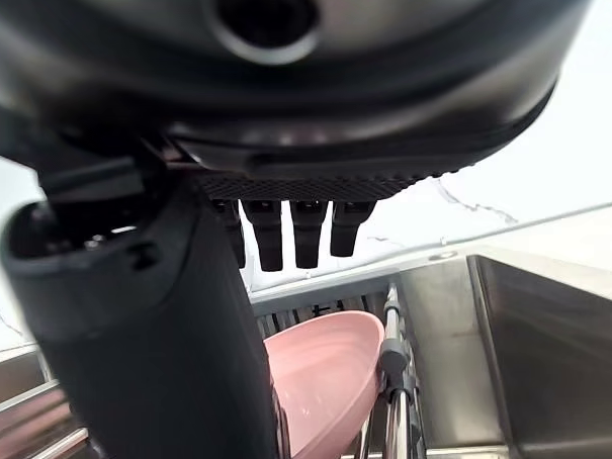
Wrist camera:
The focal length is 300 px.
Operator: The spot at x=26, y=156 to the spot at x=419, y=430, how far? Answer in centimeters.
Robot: 15.3 centimeters
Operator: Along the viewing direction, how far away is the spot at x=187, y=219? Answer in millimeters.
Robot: 57 millimeters
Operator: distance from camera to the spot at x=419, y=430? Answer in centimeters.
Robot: 12.5 centimeters
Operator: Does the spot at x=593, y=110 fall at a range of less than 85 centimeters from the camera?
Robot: yes
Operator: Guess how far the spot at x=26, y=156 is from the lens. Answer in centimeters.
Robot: 4.9 centimeters
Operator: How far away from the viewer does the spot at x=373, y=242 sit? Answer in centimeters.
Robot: 50.7 centimeters
